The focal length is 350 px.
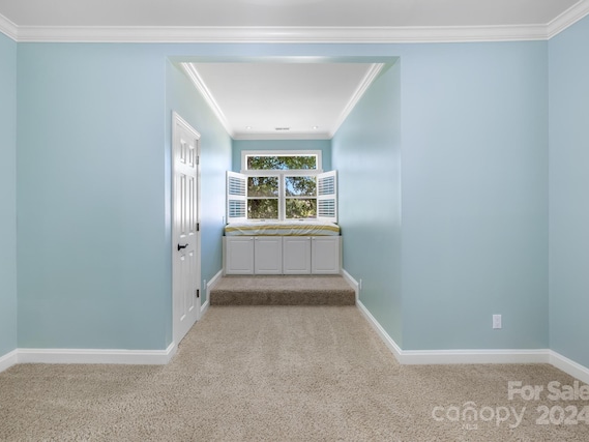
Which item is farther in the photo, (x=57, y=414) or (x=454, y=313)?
(x=454, y=313)

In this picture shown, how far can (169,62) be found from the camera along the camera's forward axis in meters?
2.90

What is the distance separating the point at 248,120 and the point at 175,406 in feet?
14.2

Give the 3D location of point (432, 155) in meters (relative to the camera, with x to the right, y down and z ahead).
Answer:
(1.11, -0.53, 2.87)

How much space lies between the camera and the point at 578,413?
2194mm

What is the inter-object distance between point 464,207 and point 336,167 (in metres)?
3.34

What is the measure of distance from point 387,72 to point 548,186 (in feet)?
5.35

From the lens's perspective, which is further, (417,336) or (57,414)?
(417,336)

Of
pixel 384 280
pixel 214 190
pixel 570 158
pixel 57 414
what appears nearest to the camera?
pixel 57 414

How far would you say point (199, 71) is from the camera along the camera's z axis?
141 inches

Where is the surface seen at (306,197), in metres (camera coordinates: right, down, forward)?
(0.23, -0.45, 6.69)

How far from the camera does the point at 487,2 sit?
2.48m

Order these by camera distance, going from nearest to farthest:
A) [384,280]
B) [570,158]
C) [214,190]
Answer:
[570,158]
[384,280]
[214,190]

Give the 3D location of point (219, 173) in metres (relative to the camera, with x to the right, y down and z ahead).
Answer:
(-1.15, -0.73, 5.36)

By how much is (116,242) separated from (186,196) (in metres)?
0.87

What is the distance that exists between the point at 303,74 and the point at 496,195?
2.23 meters

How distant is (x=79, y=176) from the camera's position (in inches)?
110

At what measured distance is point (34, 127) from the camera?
9.04 ft

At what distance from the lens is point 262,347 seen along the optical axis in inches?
125

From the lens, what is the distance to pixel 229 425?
2013 millimetres

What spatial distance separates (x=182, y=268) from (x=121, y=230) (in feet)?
2.34

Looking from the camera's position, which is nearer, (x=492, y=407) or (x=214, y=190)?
(x=492, y=407)

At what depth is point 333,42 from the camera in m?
2.85
